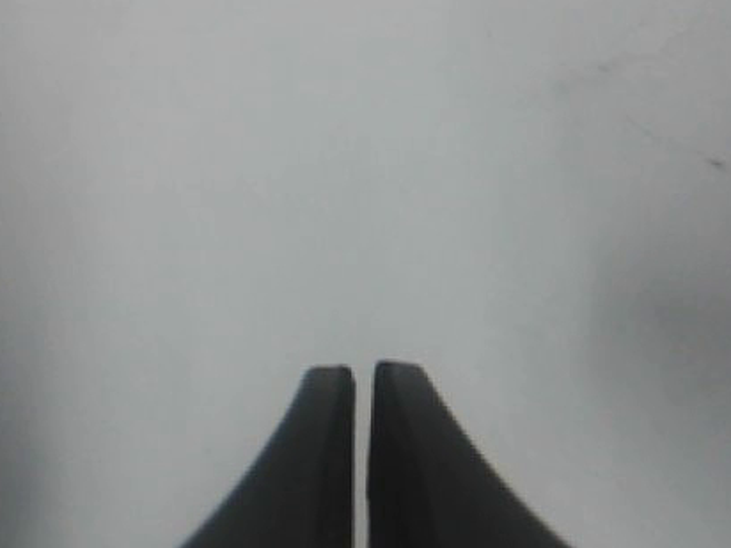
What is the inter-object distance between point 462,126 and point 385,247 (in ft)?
0.116

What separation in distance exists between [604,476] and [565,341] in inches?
1.19

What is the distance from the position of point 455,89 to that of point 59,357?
0.141m

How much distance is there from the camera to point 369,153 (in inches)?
8.78

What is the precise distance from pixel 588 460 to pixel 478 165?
0.071 meters

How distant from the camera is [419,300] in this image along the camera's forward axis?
218 millimetres

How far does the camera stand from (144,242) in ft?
0.825

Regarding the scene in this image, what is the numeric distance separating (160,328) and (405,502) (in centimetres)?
17.4

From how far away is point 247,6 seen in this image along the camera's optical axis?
237 mm

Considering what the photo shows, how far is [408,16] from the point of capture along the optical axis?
21.8 cm

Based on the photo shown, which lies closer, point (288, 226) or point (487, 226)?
point (487, 226)

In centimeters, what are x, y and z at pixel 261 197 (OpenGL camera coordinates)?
(-2.8, 2.0, -23.6)

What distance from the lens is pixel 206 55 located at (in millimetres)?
243

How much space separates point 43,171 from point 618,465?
182 mm

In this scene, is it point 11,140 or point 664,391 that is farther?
point 11,140

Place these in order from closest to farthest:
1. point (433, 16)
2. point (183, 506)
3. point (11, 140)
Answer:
point (433, 16) < point (183, 506) < point (11, 140)

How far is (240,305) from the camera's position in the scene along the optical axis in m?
0.239

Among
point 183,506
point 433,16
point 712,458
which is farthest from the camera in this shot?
point 183,506

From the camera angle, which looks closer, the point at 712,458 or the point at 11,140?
the point at 712,458

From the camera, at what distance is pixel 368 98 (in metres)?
0.223

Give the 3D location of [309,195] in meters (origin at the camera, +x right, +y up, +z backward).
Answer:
(-0.015, 0.020, -0.230)

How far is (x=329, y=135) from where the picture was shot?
0.747 feet

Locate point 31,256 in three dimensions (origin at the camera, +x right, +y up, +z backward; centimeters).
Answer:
(-10.1, 0.6, -26.8)
